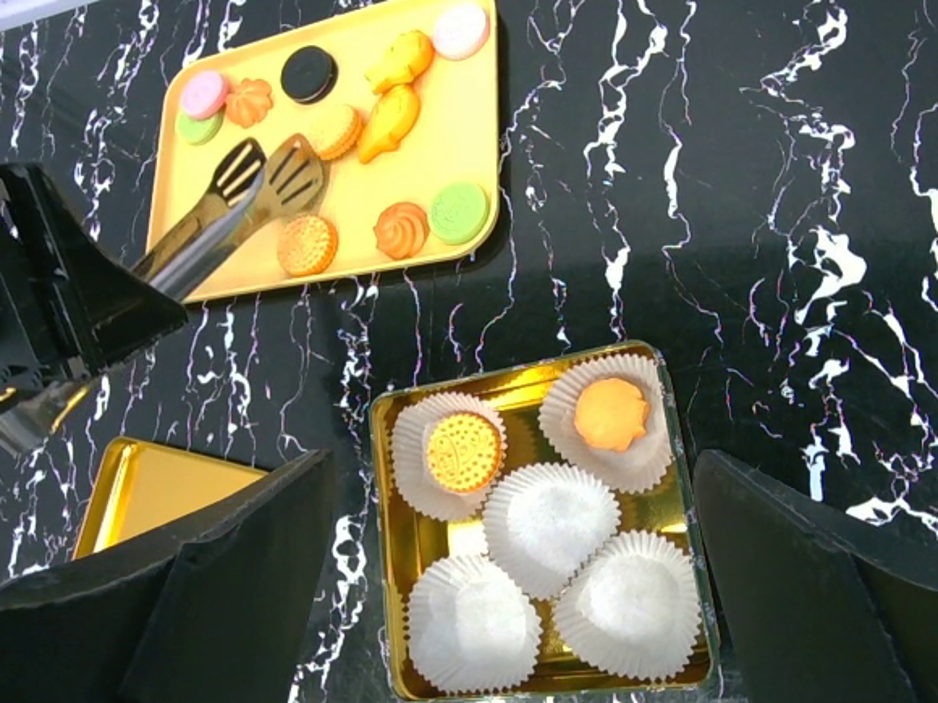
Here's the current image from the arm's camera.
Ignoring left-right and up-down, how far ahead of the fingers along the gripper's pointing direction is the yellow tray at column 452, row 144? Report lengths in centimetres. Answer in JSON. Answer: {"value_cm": 34}
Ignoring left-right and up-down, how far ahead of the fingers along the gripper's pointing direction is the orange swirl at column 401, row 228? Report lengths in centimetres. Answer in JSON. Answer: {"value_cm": 28}
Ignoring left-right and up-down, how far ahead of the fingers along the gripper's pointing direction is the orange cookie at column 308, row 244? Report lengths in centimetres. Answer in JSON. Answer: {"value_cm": 29}
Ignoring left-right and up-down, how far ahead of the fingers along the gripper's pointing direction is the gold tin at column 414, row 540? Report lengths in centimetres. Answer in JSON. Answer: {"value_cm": 9}
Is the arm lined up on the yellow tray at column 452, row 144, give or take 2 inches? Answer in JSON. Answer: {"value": false}
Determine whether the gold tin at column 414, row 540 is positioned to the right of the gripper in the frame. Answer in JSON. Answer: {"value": false}
